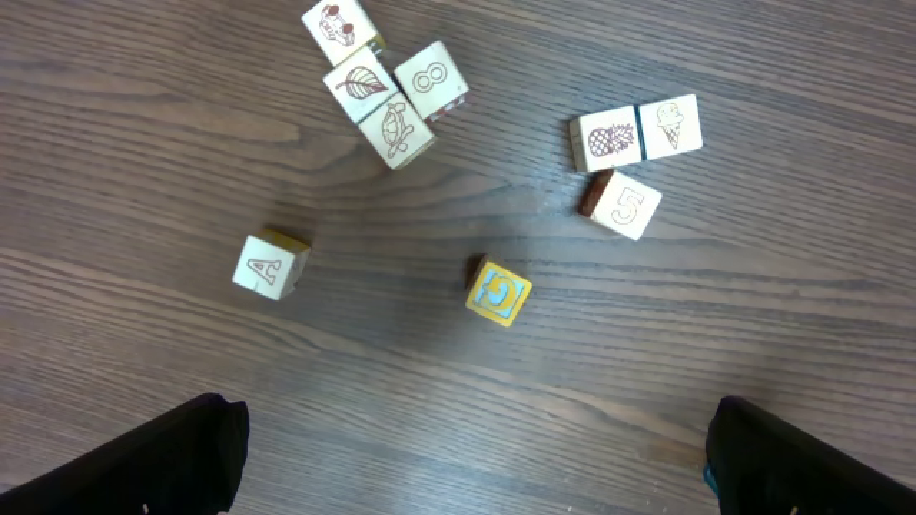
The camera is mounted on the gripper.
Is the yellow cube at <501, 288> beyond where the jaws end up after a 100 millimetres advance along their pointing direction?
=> yes
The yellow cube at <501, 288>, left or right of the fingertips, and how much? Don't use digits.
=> right by twenty-four millimetres
